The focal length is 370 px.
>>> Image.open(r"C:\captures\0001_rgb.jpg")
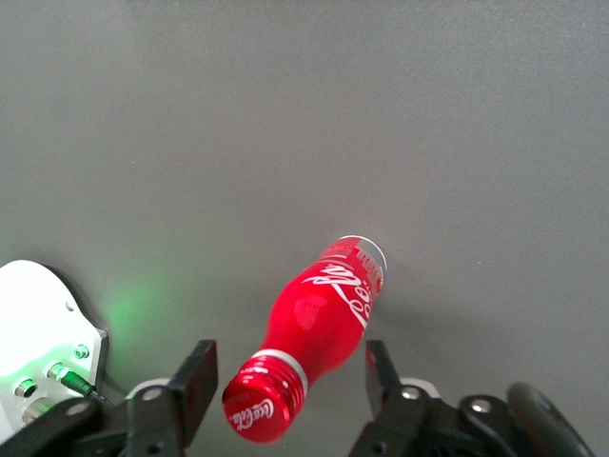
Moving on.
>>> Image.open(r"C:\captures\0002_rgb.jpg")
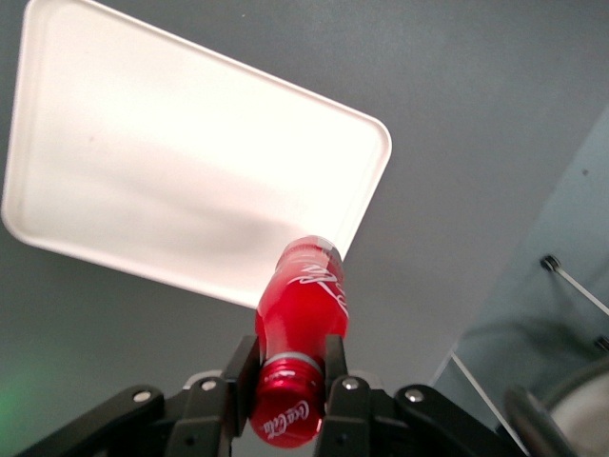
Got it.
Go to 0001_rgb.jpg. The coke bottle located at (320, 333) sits 0.162m from the camera.
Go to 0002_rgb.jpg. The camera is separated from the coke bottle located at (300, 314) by 0.161m.
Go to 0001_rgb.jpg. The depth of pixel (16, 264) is 0.405m.
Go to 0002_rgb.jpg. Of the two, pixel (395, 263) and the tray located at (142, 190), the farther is pixel (395, 263).
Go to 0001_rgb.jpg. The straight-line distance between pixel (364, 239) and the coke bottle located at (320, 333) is 0.138m.
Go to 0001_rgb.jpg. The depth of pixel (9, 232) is 0.409m.
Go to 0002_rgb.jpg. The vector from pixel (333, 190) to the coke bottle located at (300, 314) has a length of 0.282m.
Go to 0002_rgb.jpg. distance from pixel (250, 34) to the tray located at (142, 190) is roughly 0.202m
